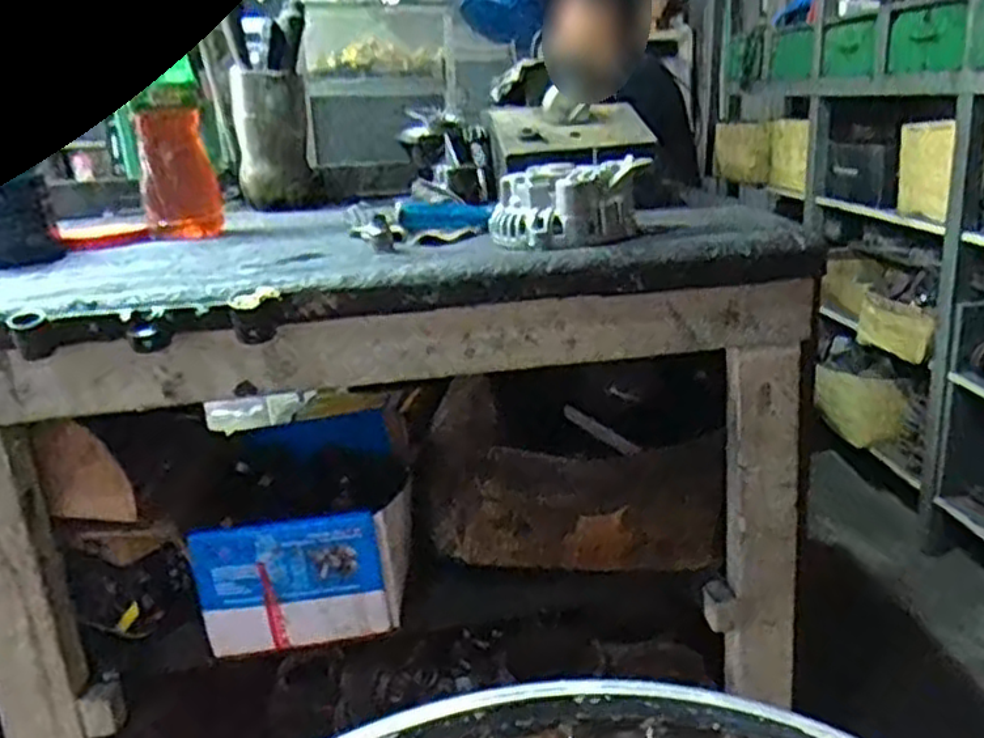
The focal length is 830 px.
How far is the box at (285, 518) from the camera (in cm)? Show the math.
Endpoints: (295, 421), (295, 648)
True size ~ 26.0 cm
Size in the image = 648 - 421 = 227 px
Depth = focal length * true size / size in the image = 830 * 26.0 / 227 = 95.1 cm
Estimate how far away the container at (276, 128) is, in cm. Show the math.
Endpoints: (264, 69), (278, 210)
True size ~ 19.2 cm
Size in the image = sqrt((278 - 264)**2 + (210 - 69)**2) = 142 px
Depth = focal length * true size / size in the image = 830 * 19.2 / 142 = 112.2 cm
